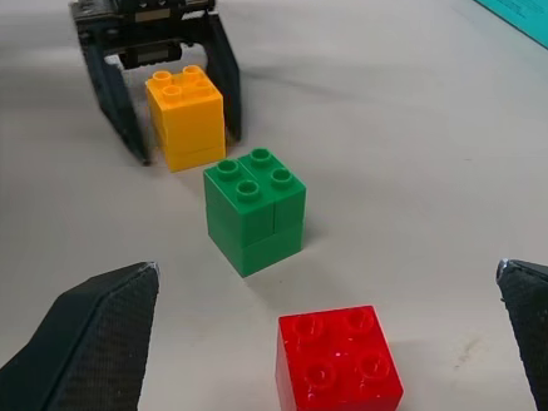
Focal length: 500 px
What's the camera depth reading for point (528, 63)? Tell me briefly.
Answer:
The distance between the lens and point (528, 63) is 0.360 m.
How far back from the lens is point (404, 73)? Tell me briefly.
Answer:
From where the picture was taken, point (404, 73) is about 0.338 m away.
which is nearer, point (409, 153) or point (378, 217)
Tell me briefly.
Answer:
Of point (409, 153) and point (378, 217), the shallower in depth is point (378, 217).
